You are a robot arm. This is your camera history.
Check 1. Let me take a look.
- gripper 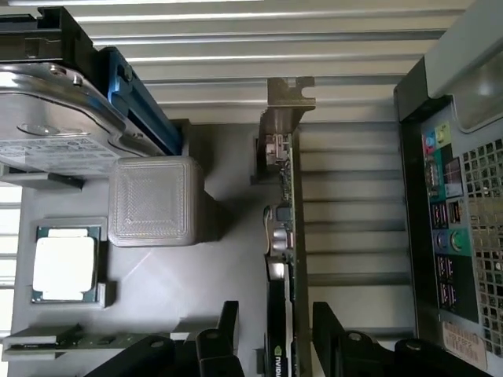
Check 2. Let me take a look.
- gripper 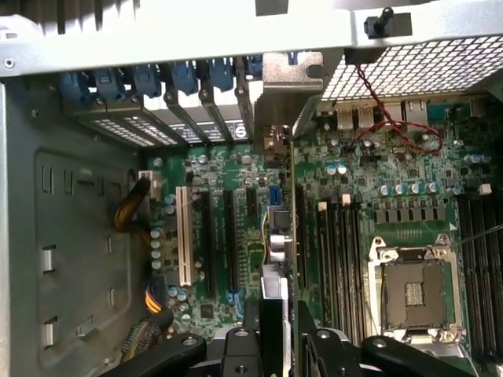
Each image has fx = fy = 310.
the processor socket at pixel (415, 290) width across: 8 cm
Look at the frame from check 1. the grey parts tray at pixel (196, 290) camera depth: 23 cm
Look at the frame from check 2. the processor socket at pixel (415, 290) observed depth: 27 cm
